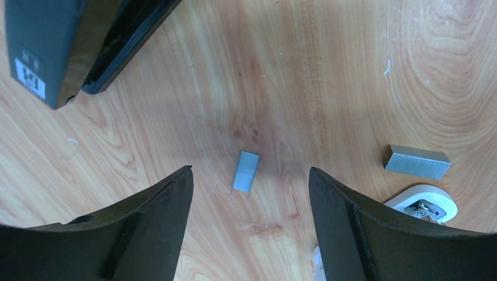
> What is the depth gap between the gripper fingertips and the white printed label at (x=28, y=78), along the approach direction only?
Close to 0.011 m.
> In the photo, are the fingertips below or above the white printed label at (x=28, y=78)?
In the photo, the fingertips are below the white printed label at (x=28, y=78).
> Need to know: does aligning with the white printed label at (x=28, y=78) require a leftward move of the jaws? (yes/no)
yes
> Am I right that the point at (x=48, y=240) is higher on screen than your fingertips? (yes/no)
No.
